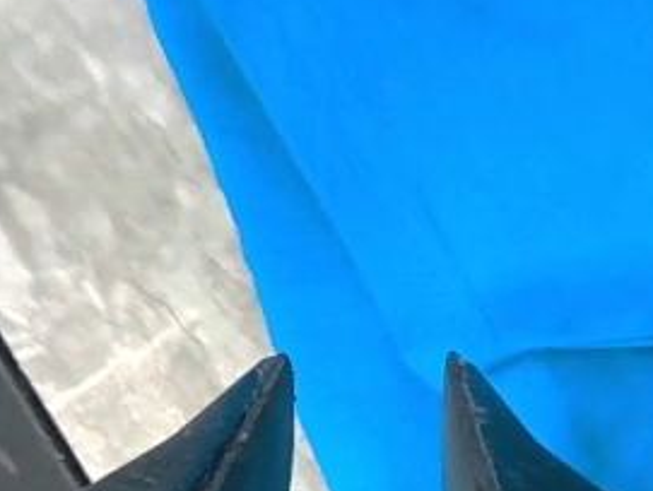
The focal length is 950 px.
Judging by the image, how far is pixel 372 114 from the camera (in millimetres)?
219

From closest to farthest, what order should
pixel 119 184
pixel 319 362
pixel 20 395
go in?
1. pixel 319 362
2. pixel 119 184
3. pixel 20 395

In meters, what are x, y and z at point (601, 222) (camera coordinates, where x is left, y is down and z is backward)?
(-0.058, -0.005, -0.198)

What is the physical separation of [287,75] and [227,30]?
1.9 cm

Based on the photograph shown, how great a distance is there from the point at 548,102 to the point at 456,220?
33 millimetres

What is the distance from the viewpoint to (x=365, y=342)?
0.226 metres

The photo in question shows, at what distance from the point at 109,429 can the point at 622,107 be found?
0.166 metres

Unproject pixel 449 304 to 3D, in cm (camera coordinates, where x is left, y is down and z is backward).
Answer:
(-2.8, 1.4, -21.6)

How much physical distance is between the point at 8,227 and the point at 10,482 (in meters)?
0.076

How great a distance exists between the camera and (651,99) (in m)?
0.189

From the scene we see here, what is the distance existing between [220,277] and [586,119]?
0.344 feet

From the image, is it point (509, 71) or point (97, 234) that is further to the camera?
point (97, 234)

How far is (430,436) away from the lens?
8.82 inches

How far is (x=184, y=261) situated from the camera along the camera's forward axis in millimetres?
255

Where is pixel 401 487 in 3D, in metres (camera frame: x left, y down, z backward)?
(-0.018, 0.059, -0.228)

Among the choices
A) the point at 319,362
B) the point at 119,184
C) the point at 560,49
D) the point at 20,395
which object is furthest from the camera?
the point at 20,395

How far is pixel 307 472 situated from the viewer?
0.813 feet

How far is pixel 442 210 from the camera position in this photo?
0.701ft

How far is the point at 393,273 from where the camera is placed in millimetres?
221

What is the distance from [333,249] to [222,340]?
46 mm

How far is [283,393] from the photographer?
13.3cm

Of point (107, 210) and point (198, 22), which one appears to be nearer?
point (198, 22)

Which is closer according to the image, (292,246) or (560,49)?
(560,49)
